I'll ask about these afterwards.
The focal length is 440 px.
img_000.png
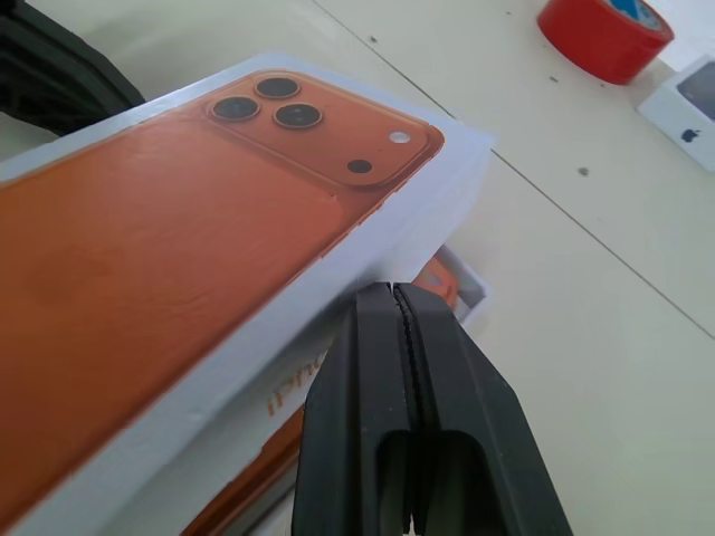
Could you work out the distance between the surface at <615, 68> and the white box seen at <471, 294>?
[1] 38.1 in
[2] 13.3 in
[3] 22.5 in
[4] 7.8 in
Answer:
[2] 13.3 in
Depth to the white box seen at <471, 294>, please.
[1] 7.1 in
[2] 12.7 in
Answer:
[1] 7.1 in
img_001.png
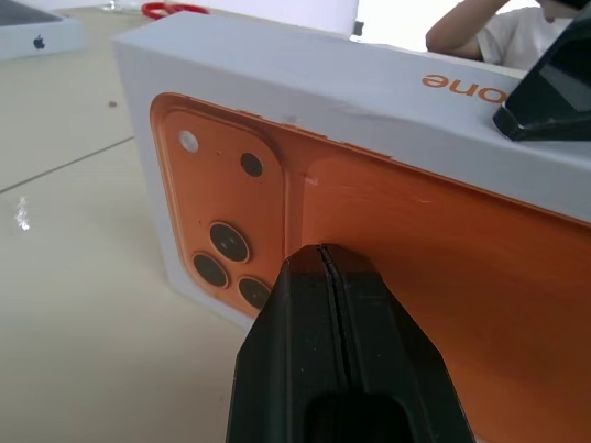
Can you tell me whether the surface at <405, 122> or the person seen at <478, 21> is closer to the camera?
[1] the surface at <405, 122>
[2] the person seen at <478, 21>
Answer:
[1] the surface at <405, 122>
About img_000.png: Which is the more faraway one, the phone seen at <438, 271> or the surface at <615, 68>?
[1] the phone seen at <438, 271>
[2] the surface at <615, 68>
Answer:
[2] the surface at <615, 68>
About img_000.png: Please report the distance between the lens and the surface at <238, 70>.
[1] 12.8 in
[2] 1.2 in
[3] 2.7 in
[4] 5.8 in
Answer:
[4] 5.8 in
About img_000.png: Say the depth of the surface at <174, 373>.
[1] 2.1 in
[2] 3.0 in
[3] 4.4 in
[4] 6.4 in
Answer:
[2] 3.0 in
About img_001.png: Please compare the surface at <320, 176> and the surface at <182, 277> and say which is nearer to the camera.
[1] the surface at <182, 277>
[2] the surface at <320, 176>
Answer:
[2] the surface at <320, 176>
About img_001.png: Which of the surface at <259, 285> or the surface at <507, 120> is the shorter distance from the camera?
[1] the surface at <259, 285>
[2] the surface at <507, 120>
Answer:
[2] the surface at <507, 120>
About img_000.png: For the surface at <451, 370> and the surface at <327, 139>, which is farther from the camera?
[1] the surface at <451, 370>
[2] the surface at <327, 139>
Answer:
[2] the surface at <327, 139>
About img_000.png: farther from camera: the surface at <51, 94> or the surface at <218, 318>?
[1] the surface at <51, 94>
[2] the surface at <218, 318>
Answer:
[1] the surface at <51, 94>
